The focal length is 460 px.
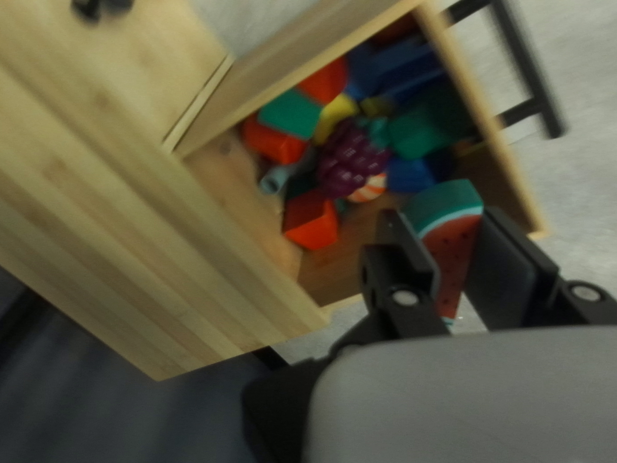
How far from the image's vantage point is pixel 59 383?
0.499 metres

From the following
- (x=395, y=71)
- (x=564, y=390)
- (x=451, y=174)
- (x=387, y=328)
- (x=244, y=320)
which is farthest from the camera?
(x=451, y=174)

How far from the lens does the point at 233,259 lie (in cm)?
29.2

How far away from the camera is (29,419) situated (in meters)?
0.461

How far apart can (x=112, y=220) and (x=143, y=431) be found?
400 millimetres

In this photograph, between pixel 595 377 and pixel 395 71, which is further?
pixel 395 71

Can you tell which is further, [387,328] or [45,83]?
[45,83]

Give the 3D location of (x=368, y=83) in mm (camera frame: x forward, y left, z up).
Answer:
(318, -40, 100)

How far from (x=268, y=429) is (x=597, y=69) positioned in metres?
0.376

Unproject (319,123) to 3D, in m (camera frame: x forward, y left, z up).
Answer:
(0.345, -0.008, 0.080)

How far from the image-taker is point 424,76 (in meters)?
0.291

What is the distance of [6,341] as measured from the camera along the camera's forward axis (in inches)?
18.31

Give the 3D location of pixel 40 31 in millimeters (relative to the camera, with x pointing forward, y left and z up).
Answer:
(212, 128, 96)

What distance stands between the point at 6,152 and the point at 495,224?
0.262 metres

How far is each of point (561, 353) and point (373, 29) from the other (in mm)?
172

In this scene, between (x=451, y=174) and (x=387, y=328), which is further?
(x=451, y=174)

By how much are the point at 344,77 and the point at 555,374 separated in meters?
0.269

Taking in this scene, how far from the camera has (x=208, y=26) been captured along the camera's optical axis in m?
0.372

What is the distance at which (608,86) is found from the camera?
0.360 m

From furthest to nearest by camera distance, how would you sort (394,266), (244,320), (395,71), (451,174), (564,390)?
(451,174)
(244,320)
(395,71)
(394,266)
(564,390)

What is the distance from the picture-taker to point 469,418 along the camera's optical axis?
70 mm

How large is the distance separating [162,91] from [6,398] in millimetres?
378

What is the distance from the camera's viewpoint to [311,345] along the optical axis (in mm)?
600
